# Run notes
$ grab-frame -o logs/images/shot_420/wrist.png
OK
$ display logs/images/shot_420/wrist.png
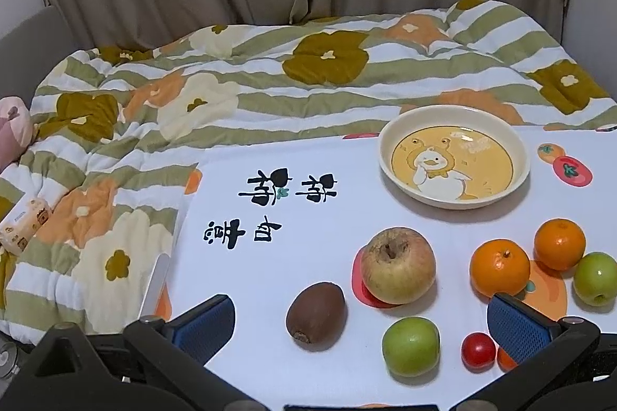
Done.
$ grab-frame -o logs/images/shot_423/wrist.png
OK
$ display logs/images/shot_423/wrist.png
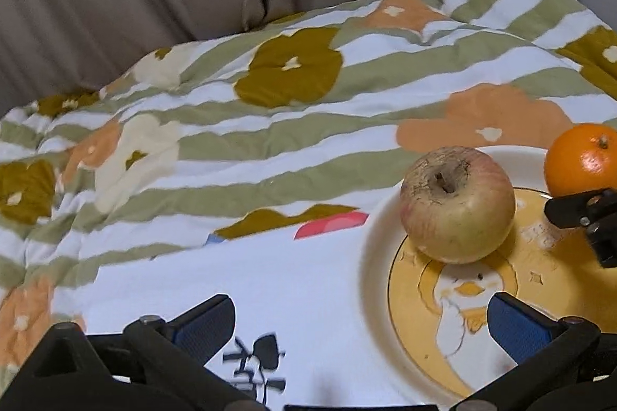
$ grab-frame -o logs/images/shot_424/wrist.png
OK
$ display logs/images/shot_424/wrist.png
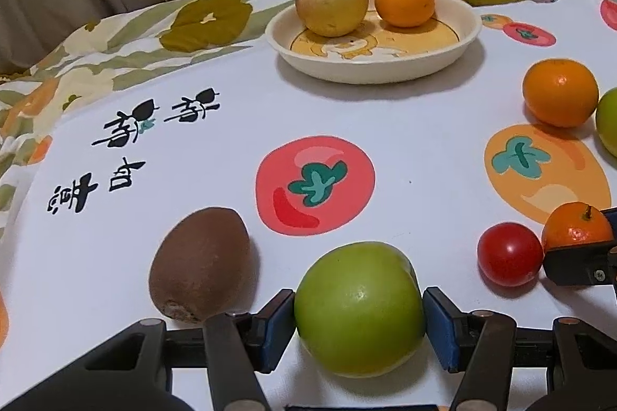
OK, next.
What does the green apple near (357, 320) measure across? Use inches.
1.8 in.
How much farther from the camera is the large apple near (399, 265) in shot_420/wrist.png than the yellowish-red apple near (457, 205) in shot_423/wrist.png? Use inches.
5.2 in.
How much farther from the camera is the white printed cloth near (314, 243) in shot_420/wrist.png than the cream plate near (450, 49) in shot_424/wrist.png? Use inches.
6.5 in.
